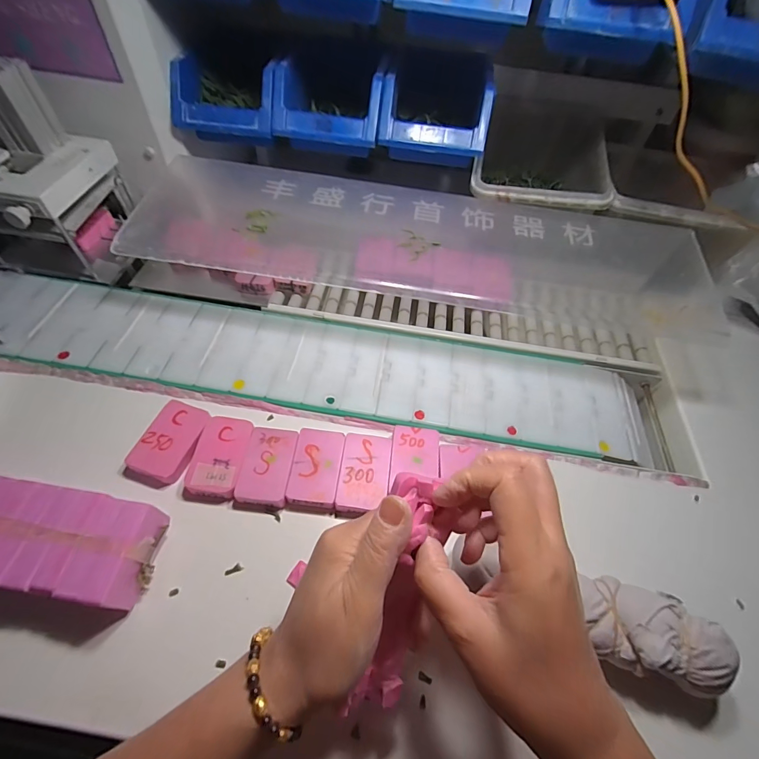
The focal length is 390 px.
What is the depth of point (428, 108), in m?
0.421
